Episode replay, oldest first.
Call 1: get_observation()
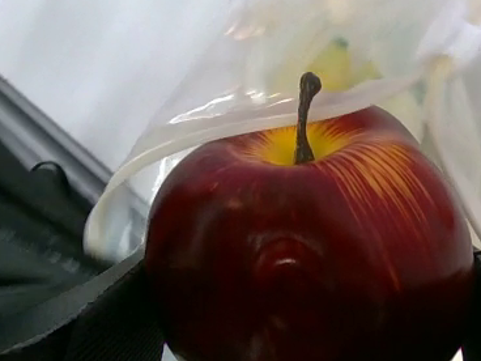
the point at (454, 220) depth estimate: 119 millimeters.
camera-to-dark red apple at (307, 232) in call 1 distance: 107 millimeters.
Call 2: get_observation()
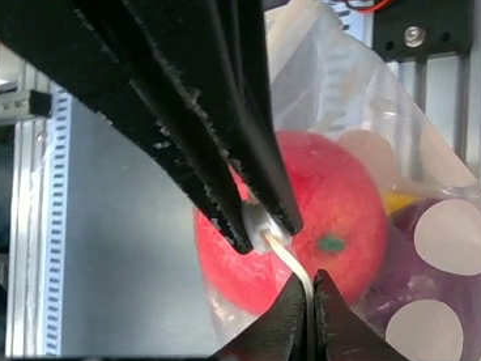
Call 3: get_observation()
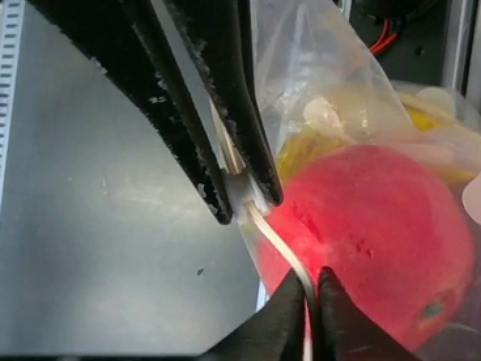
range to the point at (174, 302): 456 millimeters.
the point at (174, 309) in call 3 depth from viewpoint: 456 millimeters.
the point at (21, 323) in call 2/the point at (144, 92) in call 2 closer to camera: The point at (144, 92) in call 2.
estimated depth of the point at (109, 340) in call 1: 108 millimeters.
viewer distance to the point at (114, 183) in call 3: 503 millimeters.
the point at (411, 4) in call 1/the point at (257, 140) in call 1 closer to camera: The point at (257, 140) in call 1.
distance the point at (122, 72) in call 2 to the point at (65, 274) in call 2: 552 millimeters.
